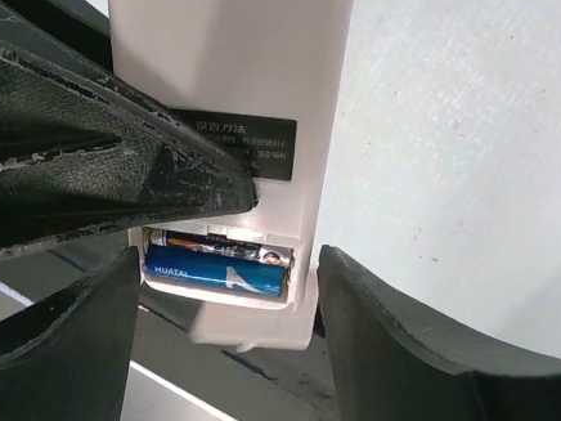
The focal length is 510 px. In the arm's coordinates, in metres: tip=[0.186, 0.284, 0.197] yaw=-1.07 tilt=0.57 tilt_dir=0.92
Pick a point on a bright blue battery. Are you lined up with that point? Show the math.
Bright blue battery: pixel (216, 268)
Spot straight below the gripper: (227, 254)
Offset right in the picture ≈ -0.002 m
Offset up in the picture ≈ -0.002 m
Picture right, in the arm's axes = (cos(yaw), sin(yaw)) = (cos(-1.07), sin(-1.07)) = (0.480, -0.877)
Picture up, in the arm's axes = (-sin(yaw), cos(yaw)) = (0.877, 0.480)
Move = offset right × picture right + offset up × picture up = -0.002 × (0.480, -0.877) + (-0.002) × (0.877, 0.480) = (-0.003, 0.001) m
Goal = tip + move = (0.186, 0.284) + (-0.003, 0.001) = (0.183, 0.285) m
Distance to move = √((-0.003)² + 0.001²) = 0.003 m
Lined up (within 0.02 m)? 0.003 < 0.02, so yes
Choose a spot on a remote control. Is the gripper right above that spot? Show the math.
Remote control: pixel (233, 40)
Spot straight below the gripper: (227, 254)
Offset right in the picture ≈ 0.006 m
Offset up in the picture ≈ 0.062 m
Picture right, in the arm's axes = (cos(yaw), sin(yaw)) = (cos(-1.07), sin(-1.07)) = (0.480, -0.877)
Picture up, in the arm's axes = (-sin(yaw), cos(yaw)) = (0.877, 0.480)
Move = offset right × picture right + offset up × picture up = 0.006 × (0.480, -0.877) + 0.062 × (0.877, 0.480) = (0.057, 0.024) m
Goal = tip + move = (0.186, 0.284) + (0.057, 0.024) = (0.243, 0.308) m
Distance to move = √(0.057² + 0.024²) = 0.062 m
Lined up (within 0.02 m)? 0.062 ≥ 0.02, so no
